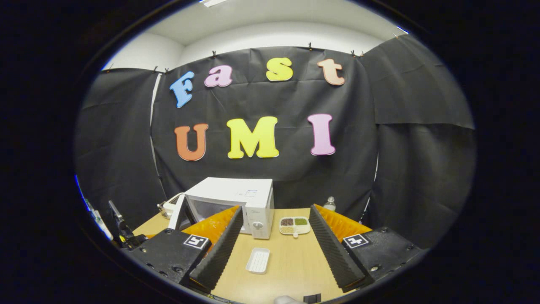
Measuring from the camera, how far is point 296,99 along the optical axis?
2.656ft

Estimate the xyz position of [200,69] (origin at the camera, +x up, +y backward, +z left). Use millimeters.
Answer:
(800, -773, 578)

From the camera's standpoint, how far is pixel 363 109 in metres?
0.74

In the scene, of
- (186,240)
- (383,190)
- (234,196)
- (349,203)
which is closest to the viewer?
(186,240)

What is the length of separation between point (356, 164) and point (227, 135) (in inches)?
36.32

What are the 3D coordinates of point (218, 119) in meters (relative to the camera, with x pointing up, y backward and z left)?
(0.283, -0.861, 0.370)

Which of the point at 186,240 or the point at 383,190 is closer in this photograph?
the point at 186,240

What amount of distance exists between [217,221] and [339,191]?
37.50 inches

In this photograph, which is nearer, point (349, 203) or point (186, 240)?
point (186, 240)

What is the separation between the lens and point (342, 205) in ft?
2.86

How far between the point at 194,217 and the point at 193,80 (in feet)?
3.59

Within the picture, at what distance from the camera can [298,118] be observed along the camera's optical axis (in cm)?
82.9

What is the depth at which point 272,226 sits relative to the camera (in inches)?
24.36

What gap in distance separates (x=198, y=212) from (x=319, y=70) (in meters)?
1.25

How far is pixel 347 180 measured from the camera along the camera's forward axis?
83.6 cm

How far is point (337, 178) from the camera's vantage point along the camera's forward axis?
842mm

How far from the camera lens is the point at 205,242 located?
2.51 inches
